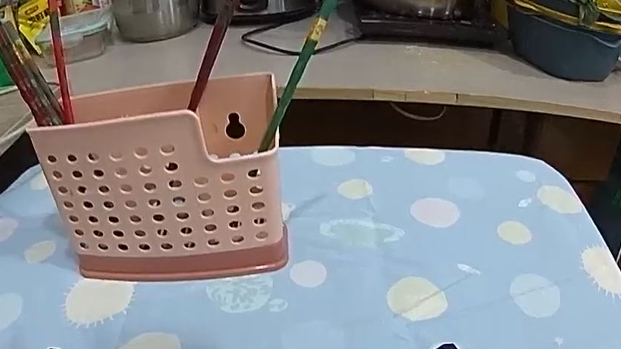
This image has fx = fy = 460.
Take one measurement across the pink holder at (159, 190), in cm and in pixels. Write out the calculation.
Actual size ≈ 15.9 cm
Edge pixels: (149, 86), (170, 278)
Size in the image = √((170 - 149)² + (278 - 86)²) = 193 px
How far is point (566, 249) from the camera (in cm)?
35.4
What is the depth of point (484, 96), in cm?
55.5
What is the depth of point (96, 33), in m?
0.77
